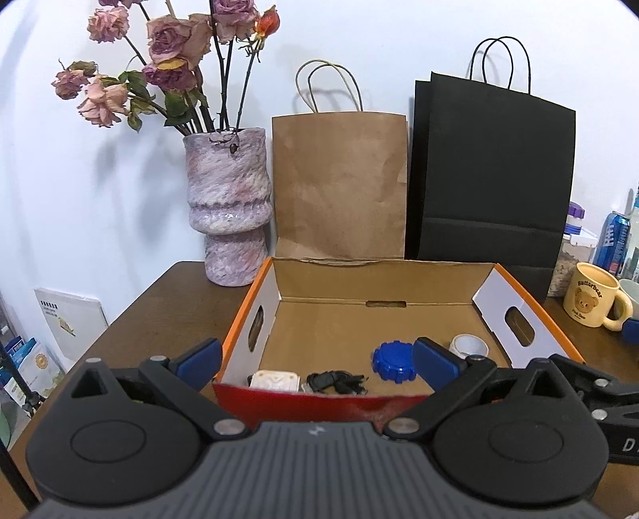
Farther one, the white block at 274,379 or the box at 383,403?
The white block, by depth.

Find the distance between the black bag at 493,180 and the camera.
Around 35.1 cm.

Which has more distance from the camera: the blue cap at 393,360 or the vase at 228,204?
the vase

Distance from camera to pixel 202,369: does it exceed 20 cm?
no

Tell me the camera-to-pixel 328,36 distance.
Maybe 38.1 cm.

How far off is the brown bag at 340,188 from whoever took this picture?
That's 42.8 cm.

